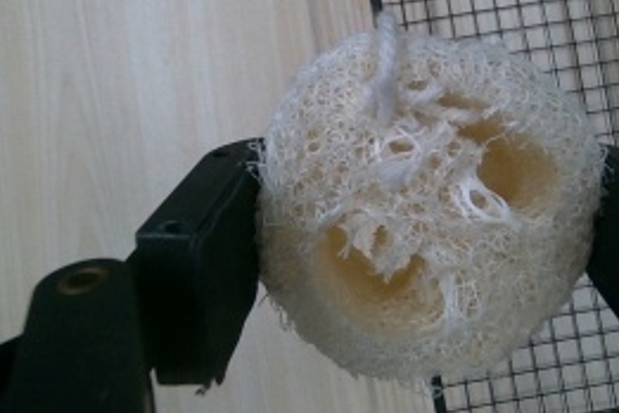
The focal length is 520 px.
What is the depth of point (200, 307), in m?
0.066
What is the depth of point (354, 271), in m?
0.076
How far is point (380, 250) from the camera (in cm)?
7.6
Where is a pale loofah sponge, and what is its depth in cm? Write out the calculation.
Pixel: (430, 167)
Edge pixels: (384, 376), (463, 44)
Apparent span = √((463 - 384)² + (376 - 44)²) = 341 px
Physical span ≈ 5.0 cm
Distance from the camera = focal length · physical span / apparent span = 520 · 5.0 / 341 = 7.6 cm
